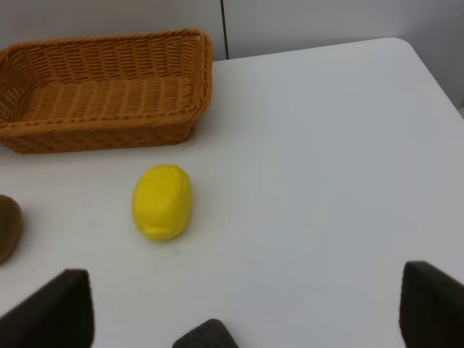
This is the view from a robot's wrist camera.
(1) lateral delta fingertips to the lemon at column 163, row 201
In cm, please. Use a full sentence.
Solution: Measured sideways from the fingers, the position of the lemon at column 163, row 201 is 6.8 cm left.
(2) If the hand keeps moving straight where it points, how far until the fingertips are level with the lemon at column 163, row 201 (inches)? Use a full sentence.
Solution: In the pointing direction, the distance still to close between the jaws and the lemon at column 163, row 201 is 11.0 in.
